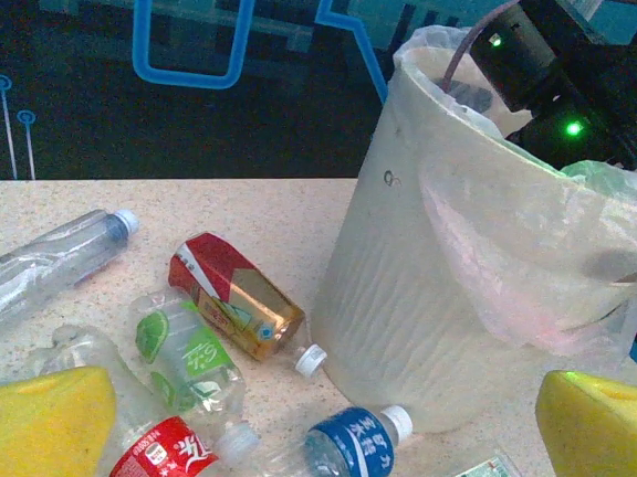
Q: Pixel (x=72, y=339) or pixel (x=361, y=22), farther from camera? Tell me briefly.
A: From the camera's viewpoint, the farther of pixel (x=72, y=339) and pixel (x=361, y=22) is pixel (x=361, y=22).
Q: Give the 3D distance separating pixel (x=124, y=167) and pixel (x=72, y=339). Tell me briefly.
A: The Euclidean distance from pixel (x=124, y=167) to pixel (x=72, y=339) measures 30.3 cm.
Q: What's the z-distance of pixel (x=47, y=395) from the camera? Tell me briefly.
A: Pixel (x=47, y=395) is at a depth of 7.6 cm.
Q: Which of pixel (x=124, y=167) and pixel (x=445, y=162) is the camera farther from? Tell me briefly.
A: Of pixel (x=124, y=167) and pixel (x=445, y=162), the camera is farther from pixel (x=124, y=167).
Q: What depth would a depth sensor at the camera report for pixel (x=6, y=176)? Tell me briefly.
A: In this image, the depth of pixel (x=6, y=176) is roughly 51.6 cm.
Q: Distance between pixel (x=361, y=22) and pixel (x=510, y=148) please
Tell me briefly.
A: Pixel (x=361, y=22) and pixel (x=510, y=148) are 42.6 cm apart.
